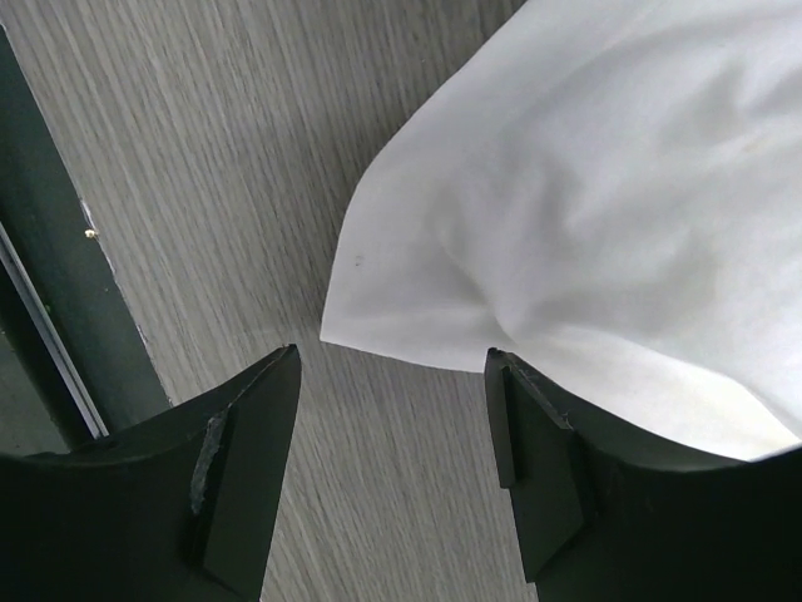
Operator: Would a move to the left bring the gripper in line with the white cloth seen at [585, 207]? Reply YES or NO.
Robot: NO
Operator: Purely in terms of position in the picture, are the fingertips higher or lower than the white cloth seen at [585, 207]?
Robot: lower
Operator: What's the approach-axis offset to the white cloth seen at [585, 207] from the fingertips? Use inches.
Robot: 1.4
